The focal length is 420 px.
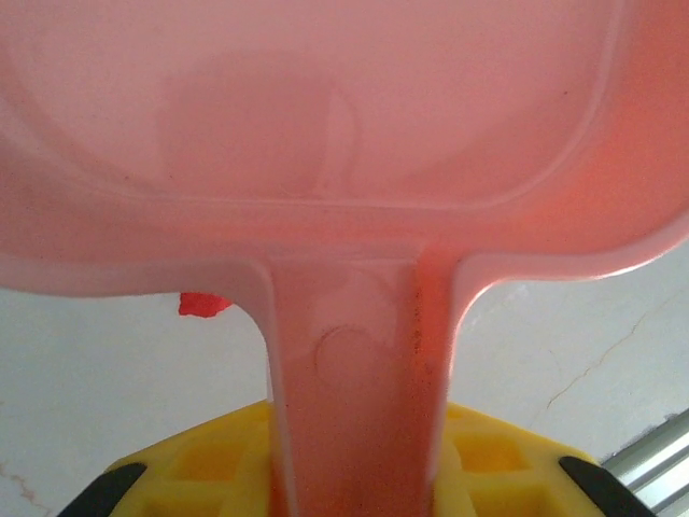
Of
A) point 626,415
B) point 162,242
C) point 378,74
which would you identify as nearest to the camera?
point 162,242

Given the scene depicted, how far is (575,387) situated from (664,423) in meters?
0.084

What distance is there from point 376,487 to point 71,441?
10.07 inches

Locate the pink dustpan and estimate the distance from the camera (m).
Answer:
(323,129), 0.084 m

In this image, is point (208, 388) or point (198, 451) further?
point (208, 388)

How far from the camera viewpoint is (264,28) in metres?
0.079

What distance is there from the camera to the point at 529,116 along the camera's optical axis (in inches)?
3.45

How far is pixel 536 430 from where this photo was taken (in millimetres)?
295

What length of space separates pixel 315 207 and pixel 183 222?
0.079ft

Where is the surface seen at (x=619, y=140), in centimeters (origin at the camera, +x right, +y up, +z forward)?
(5.4, 2.3, 8.2)

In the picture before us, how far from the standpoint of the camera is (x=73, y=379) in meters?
0.242

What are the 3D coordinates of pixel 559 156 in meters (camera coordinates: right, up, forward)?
(0.045, 0.021, 0.088)

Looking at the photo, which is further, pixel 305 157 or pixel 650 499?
pixel 650 499

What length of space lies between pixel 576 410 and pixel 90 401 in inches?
12.55

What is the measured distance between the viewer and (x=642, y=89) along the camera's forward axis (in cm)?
8.0

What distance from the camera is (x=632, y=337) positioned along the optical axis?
11.74 inches

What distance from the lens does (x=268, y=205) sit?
0.080 metres

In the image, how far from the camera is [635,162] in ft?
0.253
